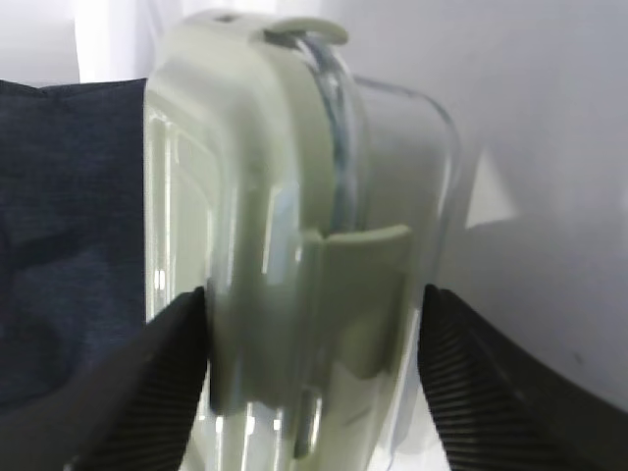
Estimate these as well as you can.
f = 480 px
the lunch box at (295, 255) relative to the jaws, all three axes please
left 0.3 centimeters, up 3.1 centimeters, back 2.4 centimeters
